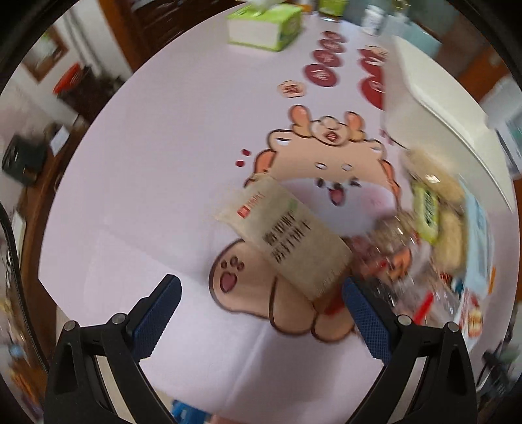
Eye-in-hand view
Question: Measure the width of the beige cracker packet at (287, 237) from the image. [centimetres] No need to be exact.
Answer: roughly 7 centimetres

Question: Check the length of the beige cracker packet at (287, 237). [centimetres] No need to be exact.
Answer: Best guess, 14 centimetres.

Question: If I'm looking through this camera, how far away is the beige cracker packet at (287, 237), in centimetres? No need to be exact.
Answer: Roughly 20 centimetres.

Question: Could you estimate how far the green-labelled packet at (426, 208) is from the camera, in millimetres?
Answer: Maybe 199 millimetres.

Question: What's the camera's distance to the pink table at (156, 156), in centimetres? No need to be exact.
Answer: 23 centimetres.

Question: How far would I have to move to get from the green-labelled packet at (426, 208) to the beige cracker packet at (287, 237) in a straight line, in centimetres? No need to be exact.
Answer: Around 20 centimetres, point to point.

